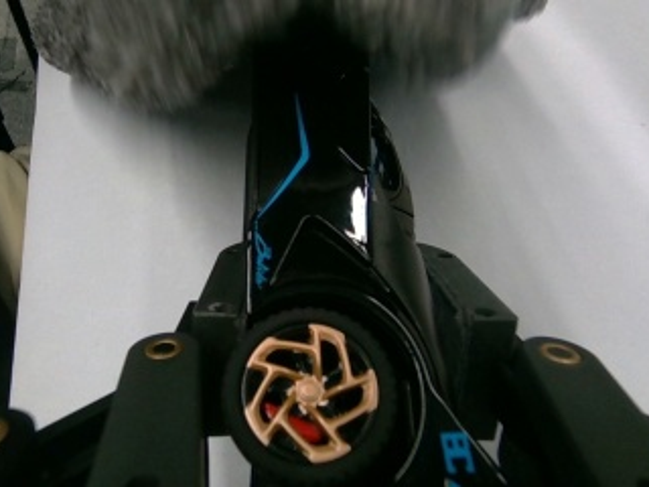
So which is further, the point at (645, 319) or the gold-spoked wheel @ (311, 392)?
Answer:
The point at (645, 319).
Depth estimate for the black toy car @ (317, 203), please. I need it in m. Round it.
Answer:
0.08 m.
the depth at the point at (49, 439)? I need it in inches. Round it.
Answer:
2 in.
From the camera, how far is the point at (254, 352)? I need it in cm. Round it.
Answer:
7 cm.
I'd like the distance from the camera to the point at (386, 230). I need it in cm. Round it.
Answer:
8 cm.
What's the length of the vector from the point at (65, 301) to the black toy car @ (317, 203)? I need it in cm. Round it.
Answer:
10 cm.
